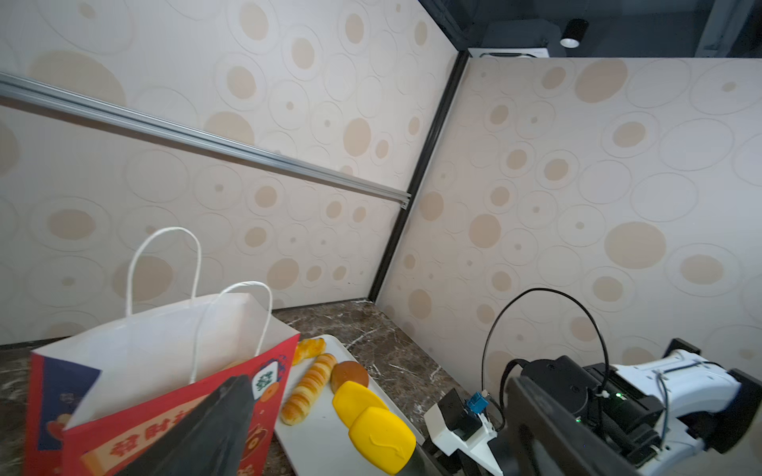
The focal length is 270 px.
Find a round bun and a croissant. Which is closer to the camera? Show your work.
Round bun: pixel (347, 371), depth ~ 64.6 cm
Croissant: pixel (295, 412), depth ~ 51.7 cm
Depths: 51.7 < 64.6
Answer: croissant
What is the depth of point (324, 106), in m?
0.701
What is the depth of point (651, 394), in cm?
31.4
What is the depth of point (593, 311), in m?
0.670
